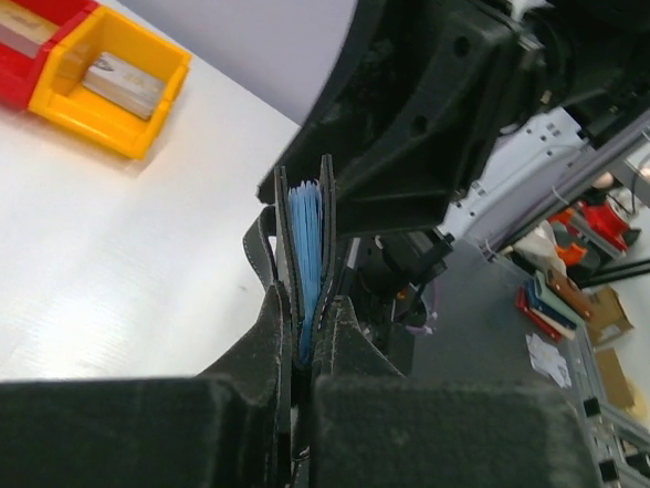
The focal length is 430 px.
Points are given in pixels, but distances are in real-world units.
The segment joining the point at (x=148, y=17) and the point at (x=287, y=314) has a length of 0.81 m.
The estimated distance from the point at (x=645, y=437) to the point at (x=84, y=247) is 0.93 m.
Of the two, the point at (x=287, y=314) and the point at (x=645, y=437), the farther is the point at (x=645, y=437).
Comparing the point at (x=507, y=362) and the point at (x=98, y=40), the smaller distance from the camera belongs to the point at (x=98, y=40).
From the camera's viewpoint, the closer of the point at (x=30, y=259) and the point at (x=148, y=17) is the point at (x=30, y=259).
